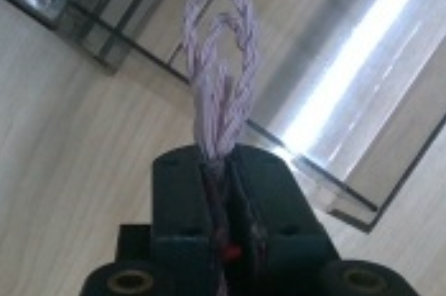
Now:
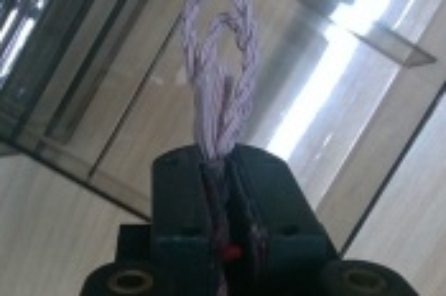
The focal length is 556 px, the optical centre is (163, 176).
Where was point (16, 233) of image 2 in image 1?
[56, 163]
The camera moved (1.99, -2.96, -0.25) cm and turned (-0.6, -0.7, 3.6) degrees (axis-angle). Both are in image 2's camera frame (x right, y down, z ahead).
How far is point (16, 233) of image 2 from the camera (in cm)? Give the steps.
Same point in image 1: (56, 163)
Lens distortion: small
Without the rotation = (56, 163) rotated by (0.6, 0.7, -3.6) degrees = (62, 164)
Disparity in y = 164 - 233 = -69 px
Pixels from centre = 164 - 176 = -12 px
Depth = (focal length * move down - pixels from centre * move ahead) / disparity = (556 * (-2.96) - (-12) * (-0.25)) / (-69) = (-1645.76 - 3) / (-69) = -1648.76 / (-69) = 23.9 cm
